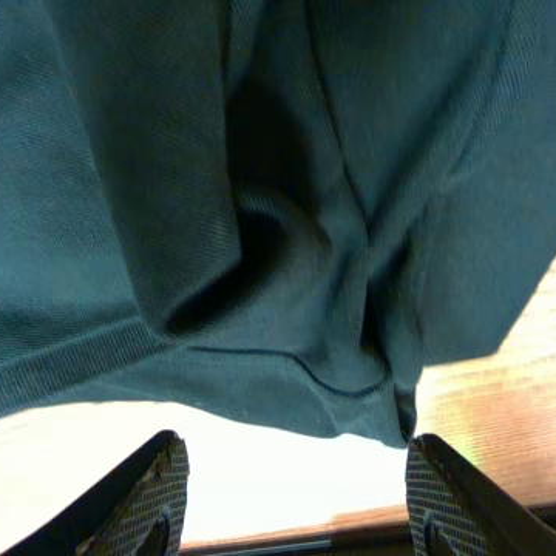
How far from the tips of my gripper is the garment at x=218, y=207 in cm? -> The distance from the fingertips to the garment at x=218, y=207 is 5.6 centimeters.
